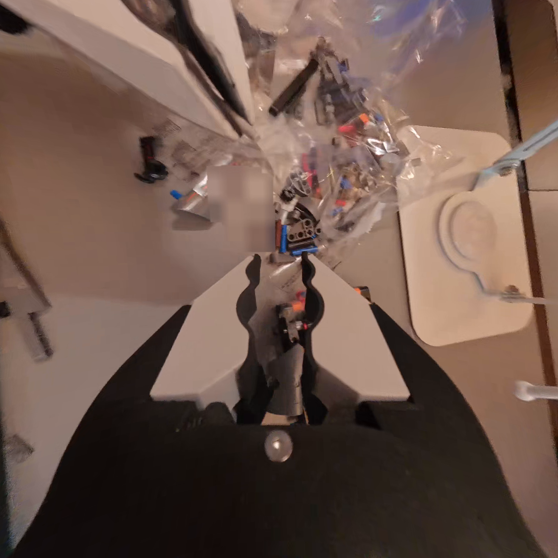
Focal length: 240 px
In this image, the depth of pixel (9,167) is roughly 7 inches.
Pixel (81,398) is at a depth of 7 inches.
The distance of pixel (81,398) from pixel (545,536) is about 19 inches.
Going straight from pixel (512,157) to pixel (118,261) covers 15 inches.
The actual distance between pixel (365,262) and pixel (405,278) is close to 2 inches.
